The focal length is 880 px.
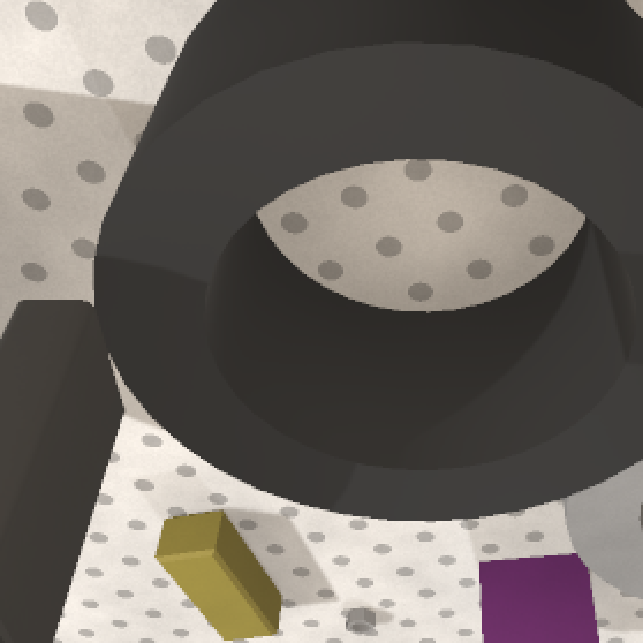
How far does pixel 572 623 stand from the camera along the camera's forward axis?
0.879ft

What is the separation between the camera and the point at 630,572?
0.808 feet

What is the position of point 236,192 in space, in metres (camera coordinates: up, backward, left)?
(0.020, -0.137, 0.013)

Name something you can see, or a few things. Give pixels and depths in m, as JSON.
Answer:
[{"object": "nut", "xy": [360, 621], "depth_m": 0.314}, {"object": "cube", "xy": [540, 634], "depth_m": 0.268}, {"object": "block", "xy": [220, 575], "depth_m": 0.277}]

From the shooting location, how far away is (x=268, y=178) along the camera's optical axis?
134mm

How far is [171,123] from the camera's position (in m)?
0.130

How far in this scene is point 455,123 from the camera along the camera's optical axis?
0.408 ft

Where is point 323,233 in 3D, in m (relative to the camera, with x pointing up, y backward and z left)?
(0.020, -0.202, -0.001)

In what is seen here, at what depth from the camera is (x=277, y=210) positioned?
0.651 feet

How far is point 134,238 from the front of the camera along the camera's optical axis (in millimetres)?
145

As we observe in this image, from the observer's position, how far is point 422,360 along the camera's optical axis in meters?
0.204
